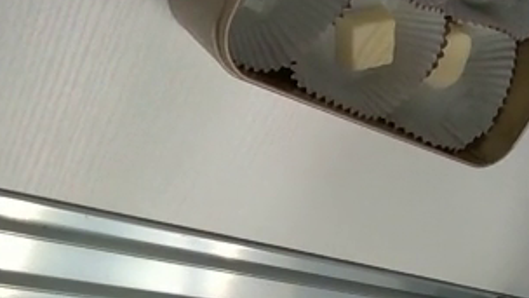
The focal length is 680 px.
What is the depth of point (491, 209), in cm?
47.1
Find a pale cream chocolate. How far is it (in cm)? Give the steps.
Location: (364, 32)
Opposite edges: (366, 9), (366, 68)
Apparent size = 68 - 9 = 59 px
True size ~ 2.8 cm
Depth = focal length * true size / apparent size = 680 * 2.8 / 59 = 32.3 cm
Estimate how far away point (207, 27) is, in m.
0.256
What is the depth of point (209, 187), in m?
0.354
